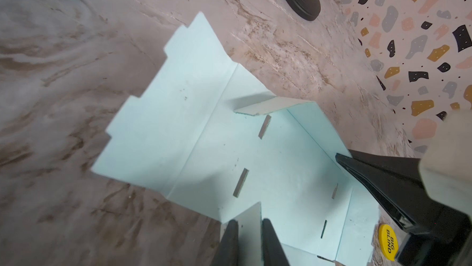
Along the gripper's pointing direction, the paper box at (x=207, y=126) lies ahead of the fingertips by 5.7 centimetres.
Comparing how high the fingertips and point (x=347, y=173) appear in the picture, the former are lower.
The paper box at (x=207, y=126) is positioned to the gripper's left.
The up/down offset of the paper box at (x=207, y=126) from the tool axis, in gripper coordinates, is 3.0 centimetres up.
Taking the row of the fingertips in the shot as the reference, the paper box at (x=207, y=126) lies above it.
